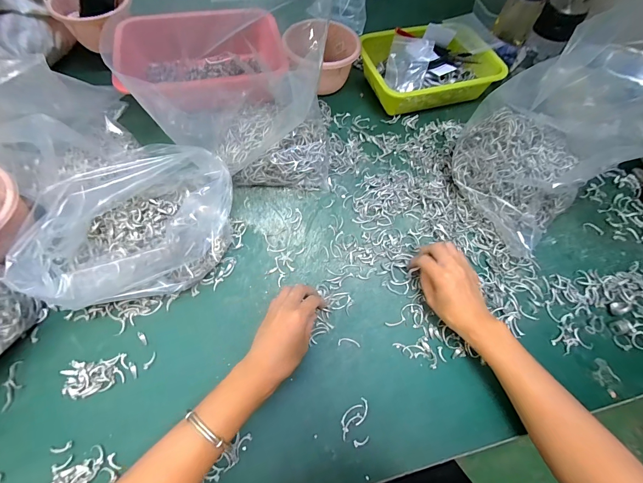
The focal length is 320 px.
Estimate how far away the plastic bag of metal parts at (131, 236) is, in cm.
41.7
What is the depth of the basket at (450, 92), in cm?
66.1
